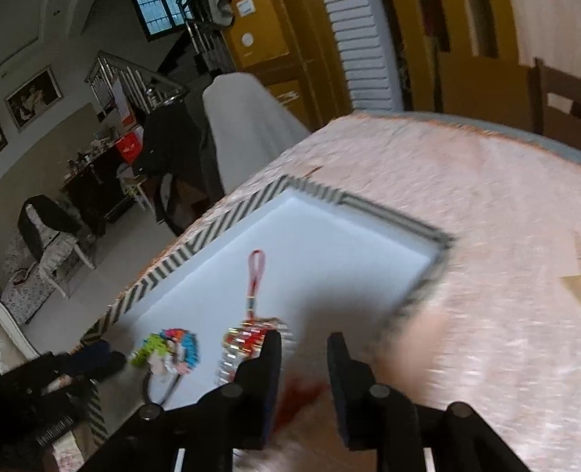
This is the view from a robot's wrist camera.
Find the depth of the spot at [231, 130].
Looking through the camera, the spot at [231, 130] is about 32.1 inches away.
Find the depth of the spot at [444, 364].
Looking through the camera, the spot at [444, 364] is about 5.9 inches away.
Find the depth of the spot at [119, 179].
Looking through the camera, the spot at [119, 179] is about 111.7 inches away.
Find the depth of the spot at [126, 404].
Looking through the camera, the spot at [126, 404] is about 7.4 inches away.
